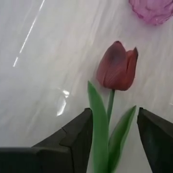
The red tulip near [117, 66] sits 14.0 centimeters from the camera.
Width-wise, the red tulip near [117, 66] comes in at 3.4 centimeters.
